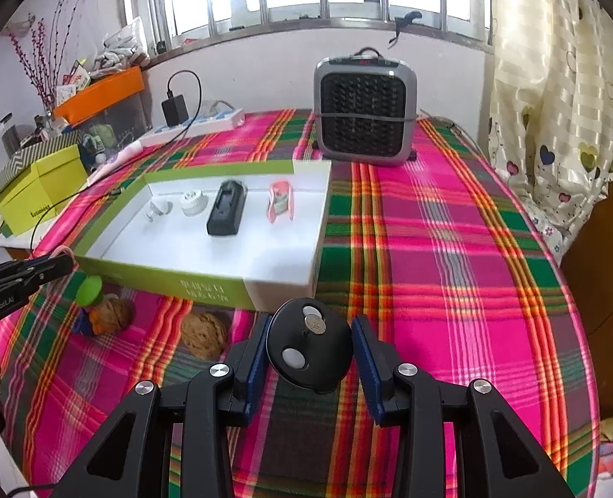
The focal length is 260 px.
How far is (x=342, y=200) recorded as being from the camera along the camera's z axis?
24.7cm

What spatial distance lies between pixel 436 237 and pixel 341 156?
0.152 metres

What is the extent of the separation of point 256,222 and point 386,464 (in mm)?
212

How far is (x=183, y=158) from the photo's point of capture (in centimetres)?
36.9

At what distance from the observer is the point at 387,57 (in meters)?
0.442

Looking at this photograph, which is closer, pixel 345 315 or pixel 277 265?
pixel 345 315

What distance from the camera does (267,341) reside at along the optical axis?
0.099 meters

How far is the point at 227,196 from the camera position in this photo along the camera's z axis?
0.229 meters

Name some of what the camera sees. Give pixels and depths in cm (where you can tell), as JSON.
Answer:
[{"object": "curtain", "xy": [562, 81]}, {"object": "grey heater", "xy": [363, 113], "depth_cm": 24.7}]

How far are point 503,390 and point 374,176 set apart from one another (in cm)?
24.4

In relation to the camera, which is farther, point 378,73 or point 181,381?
point 378,73

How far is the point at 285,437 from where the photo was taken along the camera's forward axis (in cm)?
10.9

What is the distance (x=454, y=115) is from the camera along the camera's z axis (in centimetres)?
50.1

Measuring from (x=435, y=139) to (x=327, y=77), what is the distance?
0.239 metres

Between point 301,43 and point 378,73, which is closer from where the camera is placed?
point 378,73

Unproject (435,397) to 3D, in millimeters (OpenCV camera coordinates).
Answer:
(39, 44, 60)

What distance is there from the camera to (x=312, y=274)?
0.483 feet

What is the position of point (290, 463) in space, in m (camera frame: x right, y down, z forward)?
(-0.009, 0.111, 0.098)
